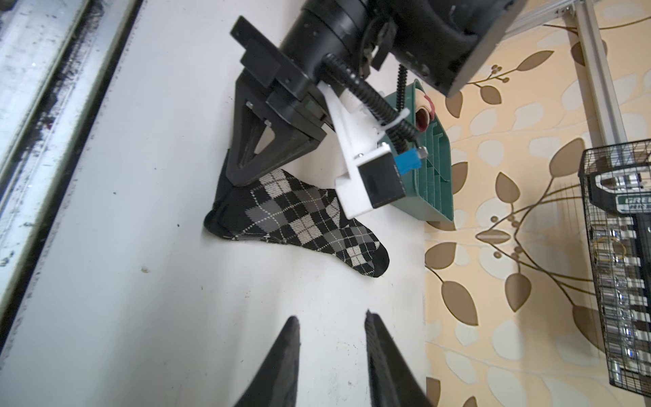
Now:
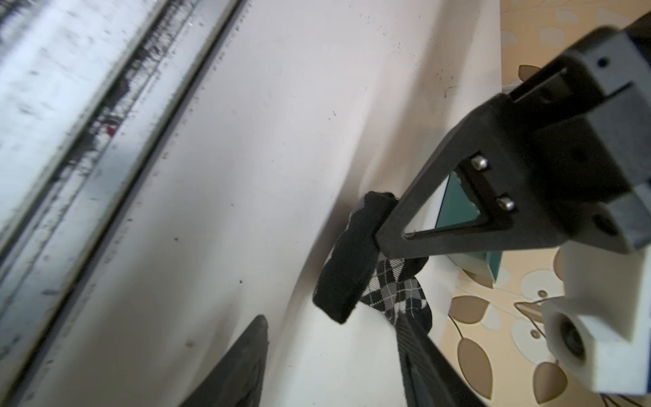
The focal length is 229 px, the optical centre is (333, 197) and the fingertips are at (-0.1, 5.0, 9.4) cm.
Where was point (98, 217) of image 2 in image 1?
[51, 177]
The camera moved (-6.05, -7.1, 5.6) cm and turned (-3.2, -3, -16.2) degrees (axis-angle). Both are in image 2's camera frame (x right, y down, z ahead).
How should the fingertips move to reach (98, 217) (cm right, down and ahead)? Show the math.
Same point in image 1: (51, 177)
Lens distortion: small
Corrected for the turn = (51, 177) rotated by (3.2, 3, 16.2) degrees = (93, 93)
Disparity in y = 93 − 217 = -124 px
Pixels from centre = 93 − 197 = -104 px
Depth = (focal length × move down − pixels from centre × move ahead) / disparity = (229 × (-7.1) − (-104) × 5.6) / (-124) = (-1625.9 − (-582.4)) / (-124) = -1043.5 / (-124) = 8.4 cm
Right of the camera = (x − centre x) × depth / focal length = (98 − 333) × 8.4 / 229 = -8.6 cm
Down from the camera = (y − centre y) × depth / focal length = (217 − 197) × 8.4 / 229 = 0.7 cm
From the fingertips = (right, down, depth) − fingertips = (-8.6, 0.7, 8.4) − (-0.1, 5.0, 9.4) = (-8.5, -4.3, -1.0) cm
Between the fingers? no
